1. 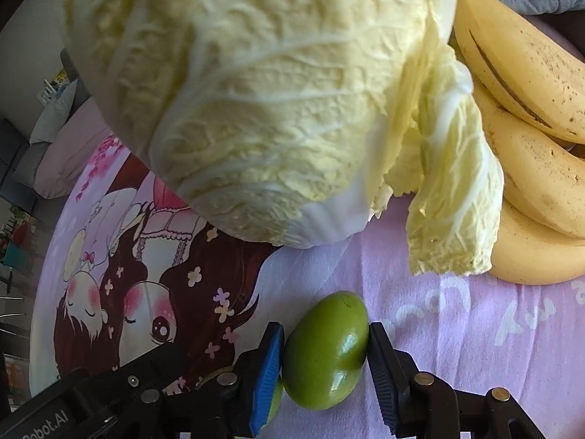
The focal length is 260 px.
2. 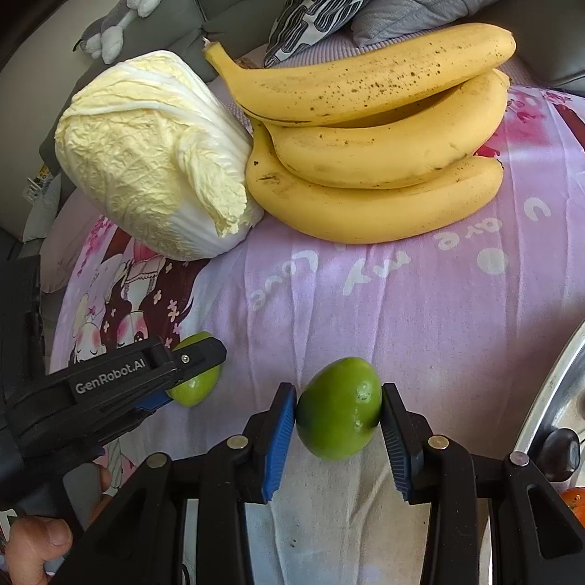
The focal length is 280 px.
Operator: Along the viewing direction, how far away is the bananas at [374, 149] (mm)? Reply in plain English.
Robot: In this image, the depth of the bananas at [374, 149] is roughly 123 mm.
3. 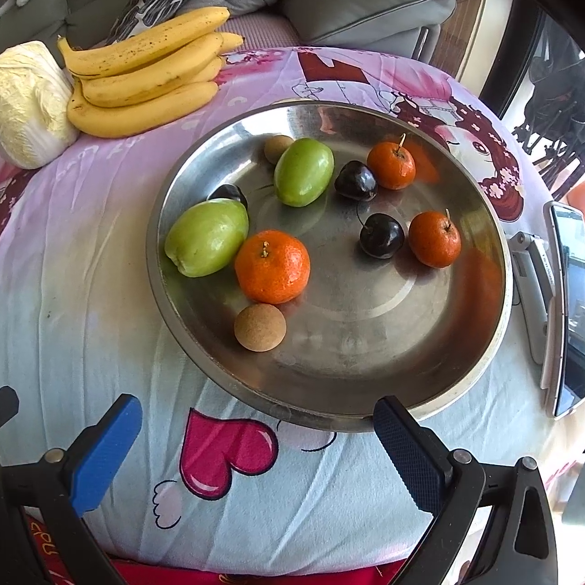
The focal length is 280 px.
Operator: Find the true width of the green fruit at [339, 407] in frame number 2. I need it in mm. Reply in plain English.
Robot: The real width of the green fruit at [339, 407] in frame number 2 is roughly 35 mm.
